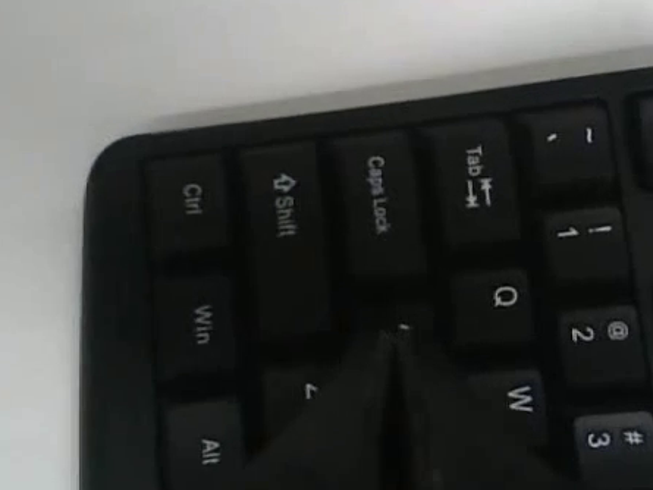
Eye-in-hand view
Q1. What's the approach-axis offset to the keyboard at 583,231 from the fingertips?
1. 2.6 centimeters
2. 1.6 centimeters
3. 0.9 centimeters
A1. 1. 2.6 centimeters

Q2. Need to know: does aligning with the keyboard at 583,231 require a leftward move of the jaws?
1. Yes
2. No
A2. 2. No

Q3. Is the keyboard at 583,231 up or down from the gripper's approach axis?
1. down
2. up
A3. 2. up

